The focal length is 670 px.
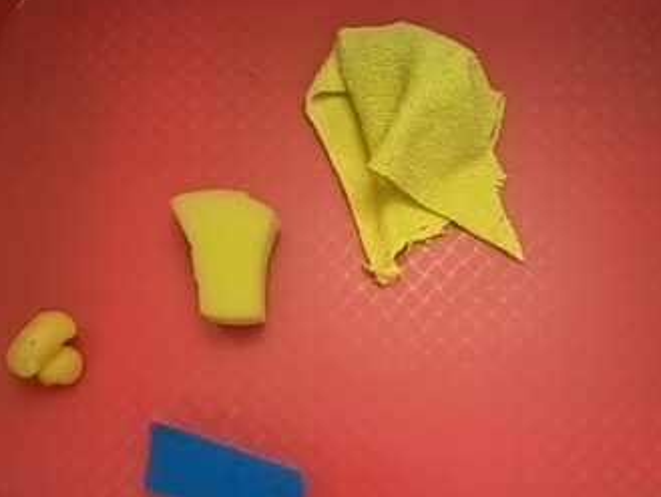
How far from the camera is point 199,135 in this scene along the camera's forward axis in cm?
31.8

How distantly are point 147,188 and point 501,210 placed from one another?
16.1 cm

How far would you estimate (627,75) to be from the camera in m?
0.313

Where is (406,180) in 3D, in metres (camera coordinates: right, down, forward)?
(0.032, -0.029, 0.286)

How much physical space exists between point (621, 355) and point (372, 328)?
112 millimetres

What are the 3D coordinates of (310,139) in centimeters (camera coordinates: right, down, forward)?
(-0.9, -5.0, 31.4)

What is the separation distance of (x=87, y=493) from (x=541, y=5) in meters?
0.307

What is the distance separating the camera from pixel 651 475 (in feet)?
0.883

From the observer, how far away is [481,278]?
0.294 m

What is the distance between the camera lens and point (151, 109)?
0.323 meters

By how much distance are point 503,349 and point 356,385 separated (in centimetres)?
6.7

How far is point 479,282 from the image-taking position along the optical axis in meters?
0.294

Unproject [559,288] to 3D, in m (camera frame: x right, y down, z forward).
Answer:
(0.102, 0.017, 0.291)

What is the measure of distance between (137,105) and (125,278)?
0.268 feet

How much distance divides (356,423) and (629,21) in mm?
230

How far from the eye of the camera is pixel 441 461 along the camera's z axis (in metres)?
0.276

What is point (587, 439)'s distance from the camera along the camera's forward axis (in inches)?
10.81

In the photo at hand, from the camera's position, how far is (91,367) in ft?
0.973
